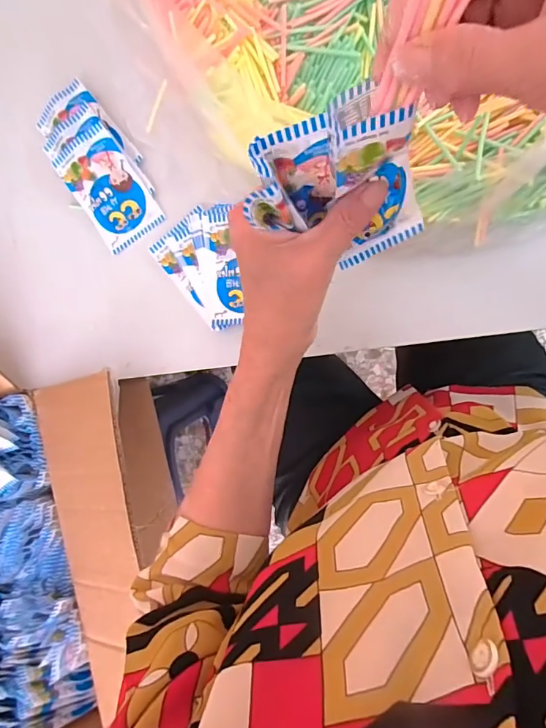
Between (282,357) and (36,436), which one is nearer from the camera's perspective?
(282,357)

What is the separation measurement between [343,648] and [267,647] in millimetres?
35

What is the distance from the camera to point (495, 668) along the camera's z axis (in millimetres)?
164

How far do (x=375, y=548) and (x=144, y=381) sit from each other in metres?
0.523

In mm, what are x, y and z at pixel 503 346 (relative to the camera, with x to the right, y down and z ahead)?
(282, -21, 538)

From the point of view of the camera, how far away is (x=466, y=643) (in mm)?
180

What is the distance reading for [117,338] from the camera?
44.9 cm

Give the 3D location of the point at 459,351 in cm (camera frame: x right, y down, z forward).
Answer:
(23.2, -1.5, 54.8)

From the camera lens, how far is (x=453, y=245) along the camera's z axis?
37.3cm

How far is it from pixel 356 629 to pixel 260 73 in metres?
0.401

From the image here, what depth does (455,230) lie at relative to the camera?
36.4 cm

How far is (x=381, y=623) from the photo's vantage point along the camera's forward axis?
0.205 meters

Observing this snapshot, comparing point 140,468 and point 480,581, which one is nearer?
point 480,581

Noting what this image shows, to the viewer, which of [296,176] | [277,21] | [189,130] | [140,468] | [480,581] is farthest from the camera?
[140,468]

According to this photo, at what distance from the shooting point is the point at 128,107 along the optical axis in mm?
425

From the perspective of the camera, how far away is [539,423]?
0.398m

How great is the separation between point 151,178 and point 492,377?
0.449m

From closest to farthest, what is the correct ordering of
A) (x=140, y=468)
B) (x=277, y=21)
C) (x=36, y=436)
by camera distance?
(x=277, y=21), (x=36, y=436), (x=140, y=468)

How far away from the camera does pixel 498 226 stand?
362 mm

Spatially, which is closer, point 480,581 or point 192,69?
point 480,581

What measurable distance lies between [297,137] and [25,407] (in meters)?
0.393

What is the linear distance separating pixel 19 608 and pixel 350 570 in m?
0.411

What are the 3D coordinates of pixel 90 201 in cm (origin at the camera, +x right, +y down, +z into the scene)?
(-18.1, -16.0, 43.5)
